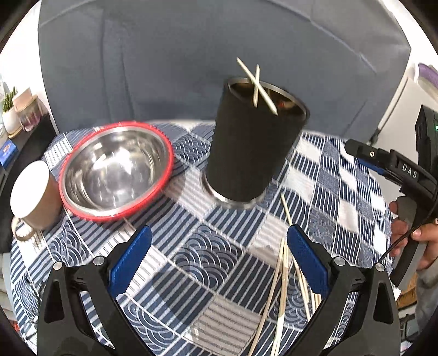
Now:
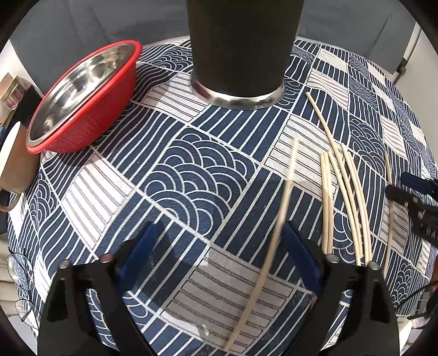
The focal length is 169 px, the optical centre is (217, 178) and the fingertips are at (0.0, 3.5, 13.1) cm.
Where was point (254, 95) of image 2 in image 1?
[245, 201]
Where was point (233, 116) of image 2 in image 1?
[230, 215]
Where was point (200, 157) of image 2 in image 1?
[211, 245]
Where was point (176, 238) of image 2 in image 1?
[195, 290]
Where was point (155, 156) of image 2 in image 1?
[180, 239]
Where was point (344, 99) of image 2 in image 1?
[310, 193]
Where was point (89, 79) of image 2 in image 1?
[117, 148]
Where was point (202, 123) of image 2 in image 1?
[211, 220]
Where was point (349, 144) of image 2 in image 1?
[306, 231]
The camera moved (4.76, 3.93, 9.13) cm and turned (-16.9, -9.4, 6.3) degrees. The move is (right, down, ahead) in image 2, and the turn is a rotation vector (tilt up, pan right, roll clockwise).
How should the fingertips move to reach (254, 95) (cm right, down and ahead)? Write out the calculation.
Match in image 1: (245, 201)
Lens distortion: too large to triangulate
Estimated depth ≈ 15.2 cm
Right of the camera ≈ 3.7 cm
Down from the camera ≈ -8.4 cm
From the fingertips = (right, down, depth) - fingertips = (3.7, -8.4, 15.2) - (0.0, 3.5, 13.1) = (3.7, -11.9, 2.1) cm
Between the fingers? no
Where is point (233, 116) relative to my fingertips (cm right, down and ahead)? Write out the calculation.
Match in image 1: (230, 215)
Lens distortion: too large to triangulate
Estimated depth ≈ 15.7 cm
Right of the camera ≈ 1.5 cm
Down from the camera ≈ -6.1 cm
From the fingertips = (right, down, depth) - fingertips = (1.5, -6.1, 15.7) - (0.0, 3.5, 13.1) = (1.5, -9.6, 2.6) cm
Between the fingers? no
